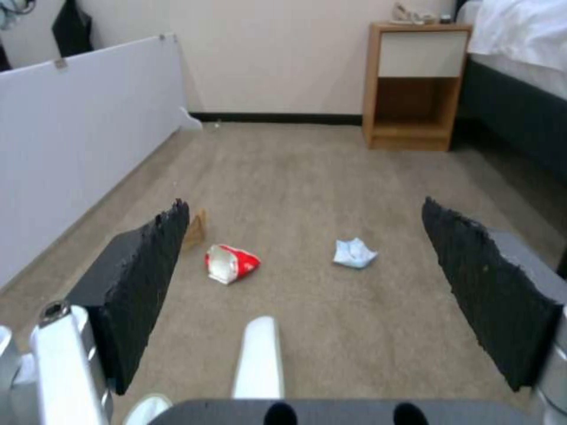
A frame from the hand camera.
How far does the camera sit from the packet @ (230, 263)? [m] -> Depth: 0.822 m.
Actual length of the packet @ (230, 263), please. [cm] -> It's 14.4 cm long.
